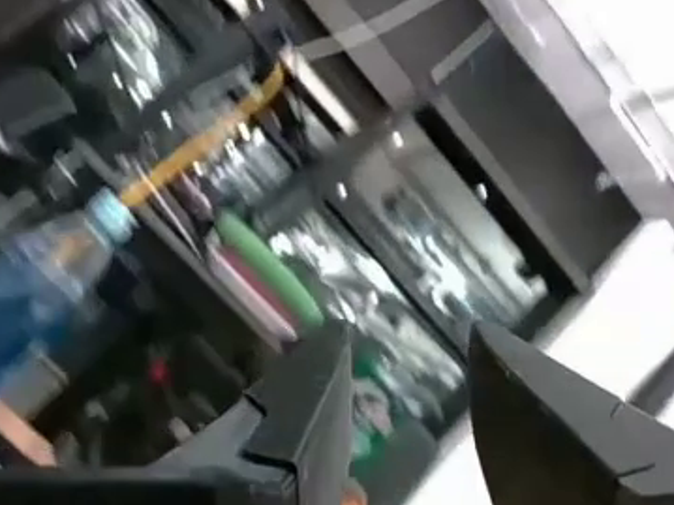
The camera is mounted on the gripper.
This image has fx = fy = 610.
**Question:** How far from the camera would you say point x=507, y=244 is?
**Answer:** 352.3 centimeters

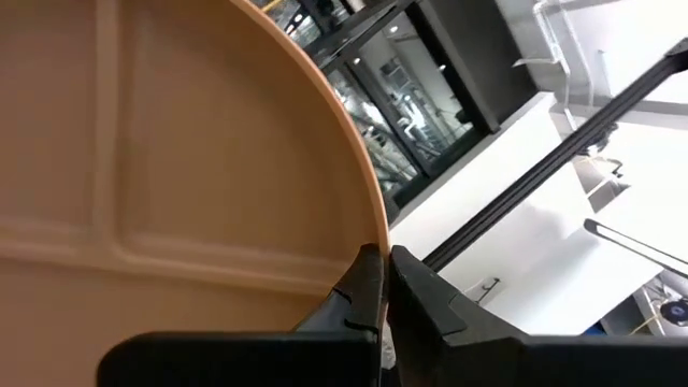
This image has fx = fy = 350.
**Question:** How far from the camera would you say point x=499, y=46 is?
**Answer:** 321.2 centimeters

